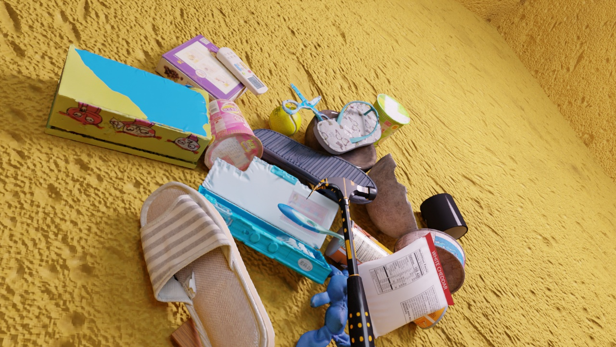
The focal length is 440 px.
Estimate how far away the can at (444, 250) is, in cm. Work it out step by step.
Edges: (399, 237), (462, 285)
Real size parallel to the image plane ≈ 14.3 cm
Size in the image = √((462 − 399)² + (285 − 237)²) = 79 px
Distance = focal length × real size ÷ size in the image = 440 × 14.3 ÷ 79 = 79.6 cm
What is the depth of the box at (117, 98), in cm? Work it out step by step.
Edges: (56, 89), (211, 136)
Real size parallel to the image plane ≈ 24.9 cm
Size in the image = √((211 − 56)² + (136 − 89)²) = 162 px
Distance = focal length × real size ÷ size in the image = 440 × 24.9 ÷ 162 = 67.6 cm
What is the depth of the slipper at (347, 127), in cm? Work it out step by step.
Edges: (315, 136), (378, 116)
Real size parallel to the image plane ≈ 13.6 cm
Size in the image = √((378 − 315)² + (136 − 116)²) = 66 px
Distance = focal length × real size ÷ size in the image = 440 × 13.6 ÷ 66 = 90.7 cm
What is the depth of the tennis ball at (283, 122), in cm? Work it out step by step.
Edges: (269, 114), (300, 127)
Real size parallel to the image plane ≈ 6.7 cm
Size in the image = √((300 − 269)² + (127 − 114)²) = 34 px
Distance = focal length × real size ÷ size in the image = 440 × 6.7 ÷ 34 = 86.7 cm
